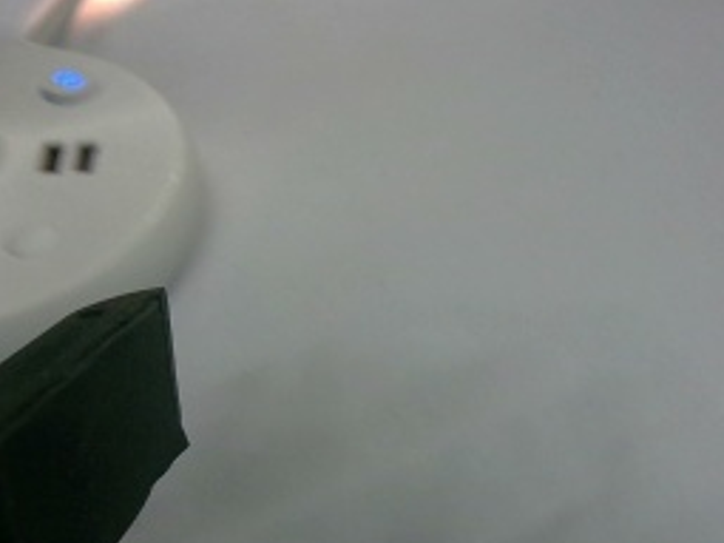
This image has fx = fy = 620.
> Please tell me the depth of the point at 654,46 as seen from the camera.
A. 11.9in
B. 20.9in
A.
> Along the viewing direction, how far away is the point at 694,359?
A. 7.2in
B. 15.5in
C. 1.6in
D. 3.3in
A.
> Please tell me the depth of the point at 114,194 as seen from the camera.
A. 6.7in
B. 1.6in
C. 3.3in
A.
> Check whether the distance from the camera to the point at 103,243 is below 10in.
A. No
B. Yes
B.
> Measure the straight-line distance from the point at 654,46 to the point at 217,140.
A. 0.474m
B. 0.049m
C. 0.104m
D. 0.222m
D.
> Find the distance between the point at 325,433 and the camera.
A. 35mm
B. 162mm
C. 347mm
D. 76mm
B.
